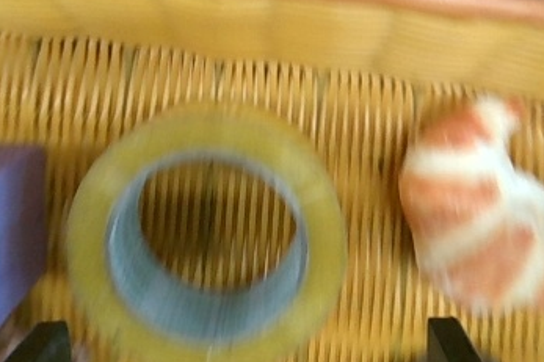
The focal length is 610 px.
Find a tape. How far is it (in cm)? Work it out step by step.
Position in the image: (184, 331)
Opposite edges: (68, 251), (343, 230)
Span in the image = sqrt((343 - 68)**2 + (251 - 230)**2) = 276 px
True span ~ 10.8 cm
Depth = focal length * true span / span in the image = 610 * 10.8 / 276 = 23.9 cm
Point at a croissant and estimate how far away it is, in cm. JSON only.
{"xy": [504, 245], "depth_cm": 24.0}
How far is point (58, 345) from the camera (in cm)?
14.1
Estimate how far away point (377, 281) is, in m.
0.291
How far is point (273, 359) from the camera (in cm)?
24.6
